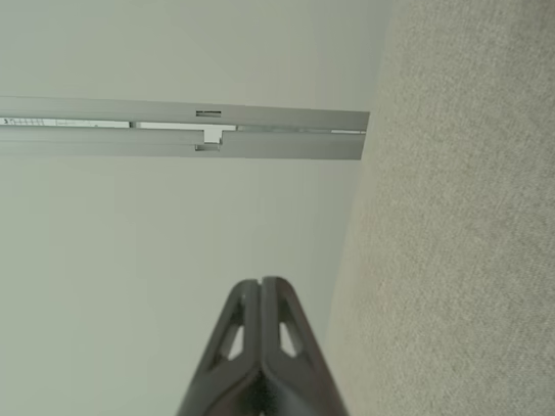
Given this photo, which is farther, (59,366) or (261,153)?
(59,366)

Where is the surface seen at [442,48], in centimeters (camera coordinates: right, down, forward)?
(8.9, -8.5, 28.6)

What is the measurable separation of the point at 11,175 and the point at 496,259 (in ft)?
2.16

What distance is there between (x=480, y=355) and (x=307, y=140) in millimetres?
554

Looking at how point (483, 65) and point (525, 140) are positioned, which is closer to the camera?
point (525, 140)

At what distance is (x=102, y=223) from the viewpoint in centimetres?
74.7

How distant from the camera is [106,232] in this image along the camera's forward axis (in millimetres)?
756

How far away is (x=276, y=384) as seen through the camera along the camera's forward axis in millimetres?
75

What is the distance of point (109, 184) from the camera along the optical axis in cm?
72.2

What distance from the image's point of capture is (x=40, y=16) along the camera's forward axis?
0.62 m

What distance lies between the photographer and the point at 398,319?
31.6 centimetres

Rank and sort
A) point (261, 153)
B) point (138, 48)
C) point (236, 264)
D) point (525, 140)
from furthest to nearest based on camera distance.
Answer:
point (236, 264) → point (261, 153) → point (138, 48) → point (525, 140)

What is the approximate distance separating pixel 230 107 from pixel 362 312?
0.42 metres

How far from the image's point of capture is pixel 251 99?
724mm

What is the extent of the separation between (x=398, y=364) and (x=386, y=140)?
0.503ft

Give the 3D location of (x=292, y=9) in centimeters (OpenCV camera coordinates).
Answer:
(1.9, -25.3, 67.3)

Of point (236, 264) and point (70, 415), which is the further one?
point (70, 415)

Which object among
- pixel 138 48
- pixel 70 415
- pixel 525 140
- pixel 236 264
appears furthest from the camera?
pixel 70 415

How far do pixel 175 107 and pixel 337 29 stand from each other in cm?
24.1

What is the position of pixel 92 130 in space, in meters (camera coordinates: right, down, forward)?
(-0.252, -0.105, 0.682)

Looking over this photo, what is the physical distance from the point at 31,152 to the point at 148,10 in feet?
0.81

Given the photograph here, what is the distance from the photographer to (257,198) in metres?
0.78

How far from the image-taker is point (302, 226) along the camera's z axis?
0.81m
